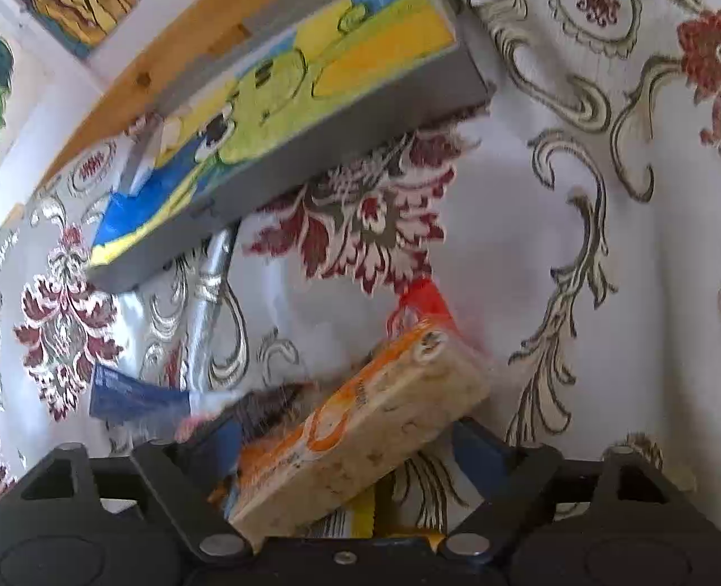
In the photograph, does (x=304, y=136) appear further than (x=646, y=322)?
Yes

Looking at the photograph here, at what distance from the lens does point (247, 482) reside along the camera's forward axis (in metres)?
0.156

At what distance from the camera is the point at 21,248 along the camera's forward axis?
0.369 metres

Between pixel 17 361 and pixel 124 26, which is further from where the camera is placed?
pixel 124 26

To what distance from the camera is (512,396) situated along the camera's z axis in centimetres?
16.4

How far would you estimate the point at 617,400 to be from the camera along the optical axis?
12.9cm

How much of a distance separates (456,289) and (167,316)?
0.246 m

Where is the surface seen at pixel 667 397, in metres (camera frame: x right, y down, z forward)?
(0.101, 0.032, 0.107)

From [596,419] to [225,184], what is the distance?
22.3 centimetres

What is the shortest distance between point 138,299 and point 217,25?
300 mm

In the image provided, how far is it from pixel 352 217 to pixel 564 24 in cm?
16.4

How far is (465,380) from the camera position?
123 millimetres

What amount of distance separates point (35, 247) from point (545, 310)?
1.613ft

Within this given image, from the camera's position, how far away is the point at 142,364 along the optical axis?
0.331 metres

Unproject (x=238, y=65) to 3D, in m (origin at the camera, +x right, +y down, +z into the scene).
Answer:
(-0.130, -0.253, 0.399)

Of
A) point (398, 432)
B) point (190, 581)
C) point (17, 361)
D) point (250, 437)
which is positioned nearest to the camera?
point (190, 581)

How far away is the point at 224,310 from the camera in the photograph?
0.245 m

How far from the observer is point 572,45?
0.173 metres

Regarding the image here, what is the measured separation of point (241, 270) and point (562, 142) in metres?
0.190

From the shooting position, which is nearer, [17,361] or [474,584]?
[474,584]

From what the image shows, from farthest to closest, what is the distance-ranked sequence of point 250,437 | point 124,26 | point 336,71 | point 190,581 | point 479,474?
point 124,26 → point 336,71 → point 250,437 → point 479,474 → point 190,581

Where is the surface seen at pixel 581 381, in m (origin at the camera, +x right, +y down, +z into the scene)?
(0.086, 0.033, 0.145)

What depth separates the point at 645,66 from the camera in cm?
12.8
